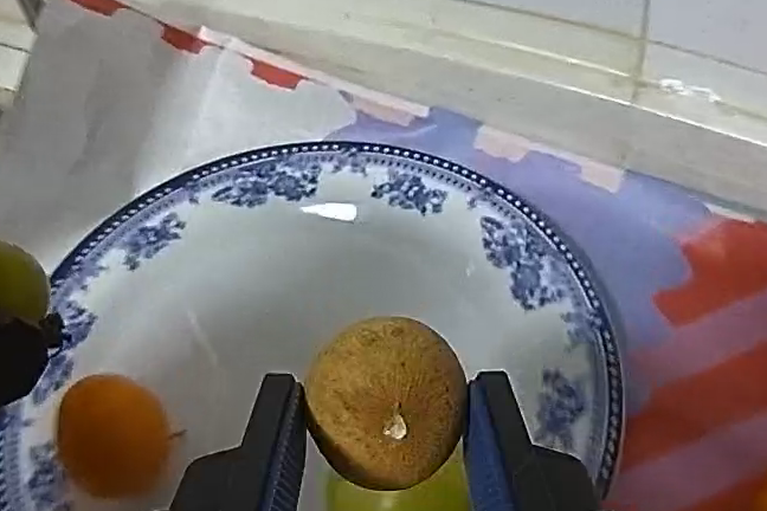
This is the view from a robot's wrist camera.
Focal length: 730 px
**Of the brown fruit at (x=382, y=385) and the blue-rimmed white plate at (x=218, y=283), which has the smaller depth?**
the brown fruit

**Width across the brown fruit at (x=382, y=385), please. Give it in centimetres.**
Somewhere near 2.5 cm.

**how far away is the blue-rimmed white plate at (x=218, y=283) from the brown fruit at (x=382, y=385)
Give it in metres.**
It's about 0.174 m.

